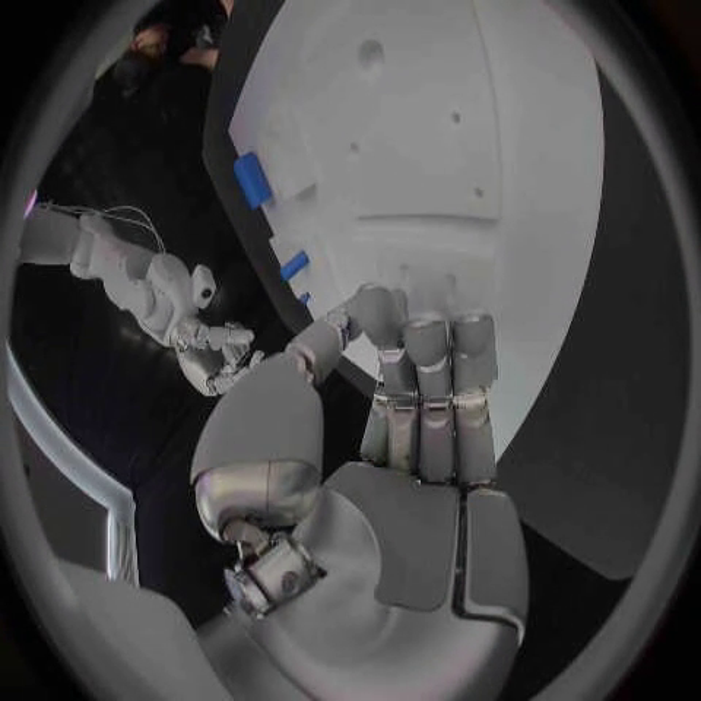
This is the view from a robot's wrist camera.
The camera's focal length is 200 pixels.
Distance from camera: which is greater, the point at (x=427, y=164) or the point at (x=180, y=415)? Format: JSON
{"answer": "point at (x=180, y=415)"}
Distance from camera: which is greater, the point at (x=257, y=232) or the point at (x=392, y=240)? Format: JSON
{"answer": "point at (x=257, y=232)"}
Distance from camera: which is greater, the point at (x=494, y=249) or the point at (x=365, y=181)? Format: JSON
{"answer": "point at (x=365, y=181)"}
What depth does the camera see the point at (x=365, y=189) at (metres)? Format: JSON
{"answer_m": 0.122}
How far apart, point to point, are the point at (x=494, y=249) and the point at (x=392, y=240) (metres)? Format: JSON
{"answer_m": 0.070}
